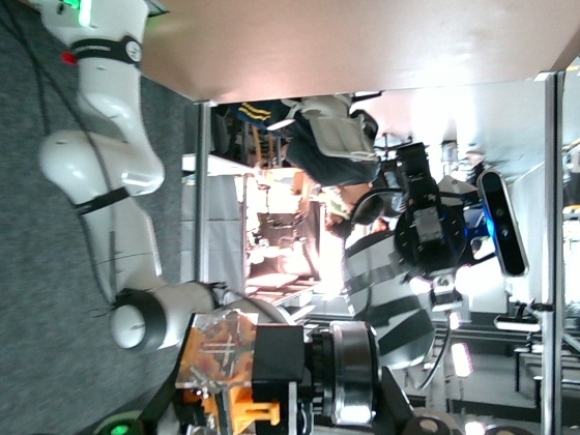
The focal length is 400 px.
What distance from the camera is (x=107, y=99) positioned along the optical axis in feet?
2.49

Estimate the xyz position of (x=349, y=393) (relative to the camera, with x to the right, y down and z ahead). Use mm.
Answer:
(19, 57, 127)

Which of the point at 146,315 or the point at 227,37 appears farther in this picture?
the point at 227,37

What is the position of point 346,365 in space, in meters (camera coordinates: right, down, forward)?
(0.019, 0.049, 0.130)

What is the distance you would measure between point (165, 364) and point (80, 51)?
3.419ft

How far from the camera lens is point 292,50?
1068mm

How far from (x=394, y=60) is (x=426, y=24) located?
19.2 cm

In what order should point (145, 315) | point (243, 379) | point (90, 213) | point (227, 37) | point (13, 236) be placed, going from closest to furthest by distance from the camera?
point (243, 379), point (145, 315), point (90, 213), point (13, 236), point (227, 37)

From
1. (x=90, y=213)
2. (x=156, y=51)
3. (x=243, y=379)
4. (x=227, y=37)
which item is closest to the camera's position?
(x=243, y=379)

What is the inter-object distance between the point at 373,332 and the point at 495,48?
1.14 m

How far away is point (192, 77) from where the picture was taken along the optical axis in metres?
1.26

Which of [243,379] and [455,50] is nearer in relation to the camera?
[243,379]

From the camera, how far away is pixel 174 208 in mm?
1512

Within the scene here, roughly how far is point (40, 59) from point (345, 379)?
1.08 m

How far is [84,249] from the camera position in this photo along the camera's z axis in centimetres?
107.3

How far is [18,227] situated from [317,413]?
3.175ft

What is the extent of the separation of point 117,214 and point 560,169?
46.86 inches

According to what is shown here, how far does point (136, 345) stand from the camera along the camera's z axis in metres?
0.60

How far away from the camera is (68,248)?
1.03 metres

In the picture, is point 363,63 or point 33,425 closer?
point 33,425

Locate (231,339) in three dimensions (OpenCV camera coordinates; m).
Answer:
(-0.020, 0.042, 0.139)

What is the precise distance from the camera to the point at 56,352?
98.9 cm

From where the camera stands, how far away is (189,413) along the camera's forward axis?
0.440 ft
